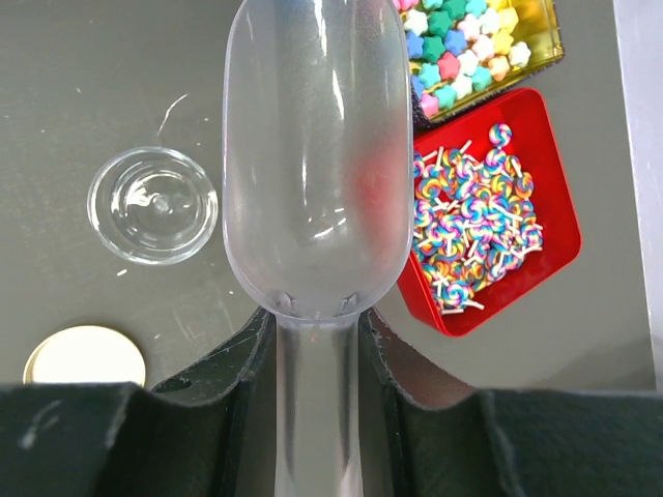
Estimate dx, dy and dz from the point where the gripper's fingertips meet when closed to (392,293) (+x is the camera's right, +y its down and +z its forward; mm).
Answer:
(66, 22, 265)

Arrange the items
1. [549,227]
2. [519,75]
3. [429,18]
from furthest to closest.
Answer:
[549,227], [519,75], [429,18]

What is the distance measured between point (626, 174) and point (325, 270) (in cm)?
54.7

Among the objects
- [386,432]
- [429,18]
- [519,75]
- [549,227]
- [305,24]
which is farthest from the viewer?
[549,227]

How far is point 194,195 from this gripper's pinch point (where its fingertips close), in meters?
0.227

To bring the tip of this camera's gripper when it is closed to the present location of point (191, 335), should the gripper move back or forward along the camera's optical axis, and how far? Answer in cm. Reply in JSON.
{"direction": "forward", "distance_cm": 20.6}

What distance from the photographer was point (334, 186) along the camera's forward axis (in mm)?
121

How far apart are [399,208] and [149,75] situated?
0.912 ft

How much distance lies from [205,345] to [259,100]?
0.943 feet

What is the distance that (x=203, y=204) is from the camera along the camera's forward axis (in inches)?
13.38

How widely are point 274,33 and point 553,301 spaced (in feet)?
1.609

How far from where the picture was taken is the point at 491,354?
0.471m

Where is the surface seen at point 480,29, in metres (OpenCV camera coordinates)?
(0.144, -0.216, 0.389)

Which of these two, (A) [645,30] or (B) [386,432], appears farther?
(A) [645,30]

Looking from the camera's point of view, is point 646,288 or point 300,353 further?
point 646,288

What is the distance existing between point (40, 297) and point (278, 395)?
0.290 m

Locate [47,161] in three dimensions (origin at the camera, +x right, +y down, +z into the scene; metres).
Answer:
(-0.212, -0.068, 0.300)

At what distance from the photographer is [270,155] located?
11.9 centimetres

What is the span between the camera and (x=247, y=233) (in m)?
0.122

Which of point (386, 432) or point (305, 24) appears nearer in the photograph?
point (386, 432)

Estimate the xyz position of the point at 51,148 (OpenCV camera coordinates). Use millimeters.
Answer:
(-209, -77, 300)

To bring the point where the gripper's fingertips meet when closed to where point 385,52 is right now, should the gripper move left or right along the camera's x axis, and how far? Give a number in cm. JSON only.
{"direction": "right", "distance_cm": 2.0}

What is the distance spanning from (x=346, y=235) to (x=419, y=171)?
0.291m

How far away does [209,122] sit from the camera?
335 mm

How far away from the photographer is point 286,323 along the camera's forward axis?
12.3cm

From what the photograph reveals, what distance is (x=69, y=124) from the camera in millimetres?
301

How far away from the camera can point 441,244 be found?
0.400m
